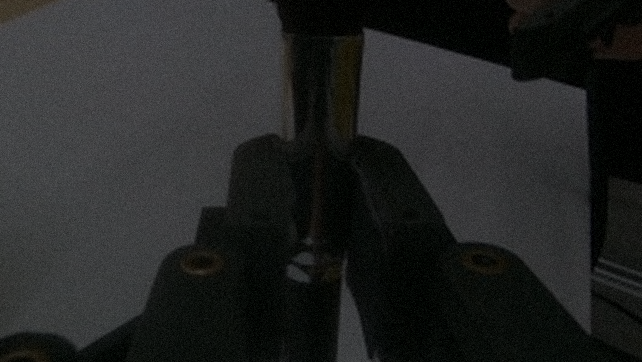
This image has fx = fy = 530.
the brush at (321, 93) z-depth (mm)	80
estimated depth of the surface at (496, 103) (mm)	466
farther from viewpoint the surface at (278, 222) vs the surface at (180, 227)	surface at (180, 227)
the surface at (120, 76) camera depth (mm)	402
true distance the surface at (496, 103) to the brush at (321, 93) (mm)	418
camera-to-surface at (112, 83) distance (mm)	392
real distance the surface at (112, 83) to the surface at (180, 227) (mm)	163
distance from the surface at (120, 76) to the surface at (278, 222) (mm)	372
